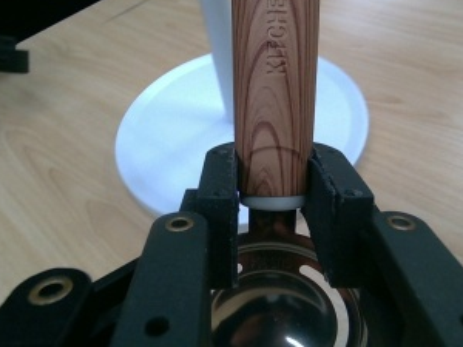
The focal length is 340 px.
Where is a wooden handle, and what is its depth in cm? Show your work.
Pixel: (273, 0)
Opposite edges: (233, 93), (314, 93)
Apparent span = 314 − 233 = 81 px
Real span ≈ 2.3 cm
Distance = focal length × real span ÷ apparent span = 340 × 2.3 ÷ 81 = 9.7 cm
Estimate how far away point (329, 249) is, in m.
0.081
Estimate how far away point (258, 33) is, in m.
0.090
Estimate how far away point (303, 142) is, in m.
0.097
